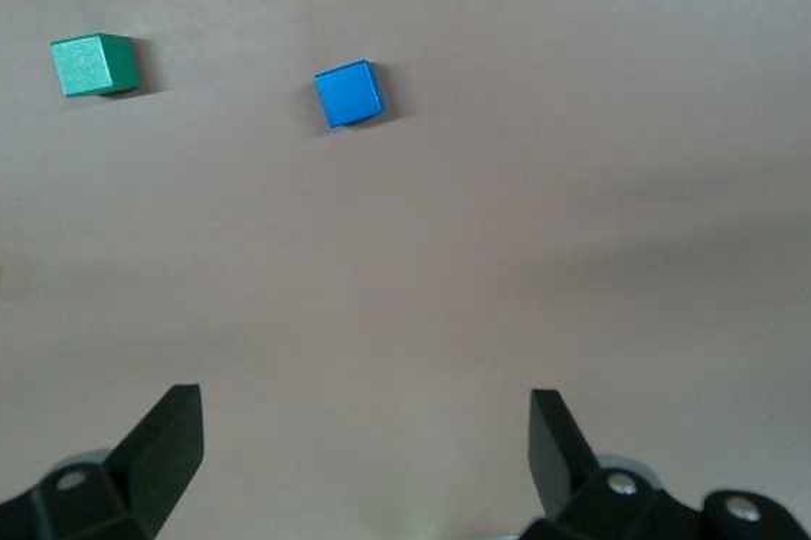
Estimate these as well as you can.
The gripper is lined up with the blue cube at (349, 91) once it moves 3.8 centimeters left and 11.5 centimeters up.
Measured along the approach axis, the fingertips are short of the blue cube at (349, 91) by 34.8 centimeters.
